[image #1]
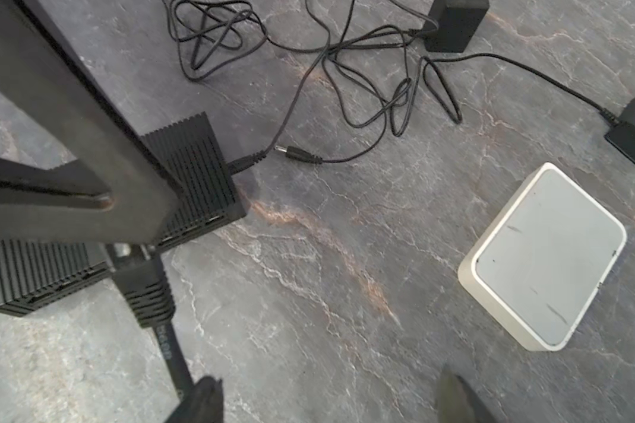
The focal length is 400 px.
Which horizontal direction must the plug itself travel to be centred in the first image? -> Left
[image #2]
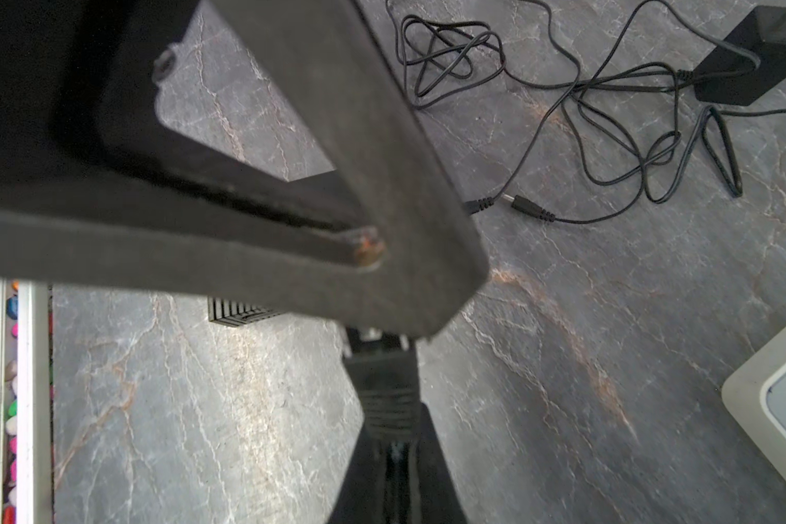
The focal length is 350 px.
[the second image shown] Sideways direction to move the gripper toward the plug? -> Right
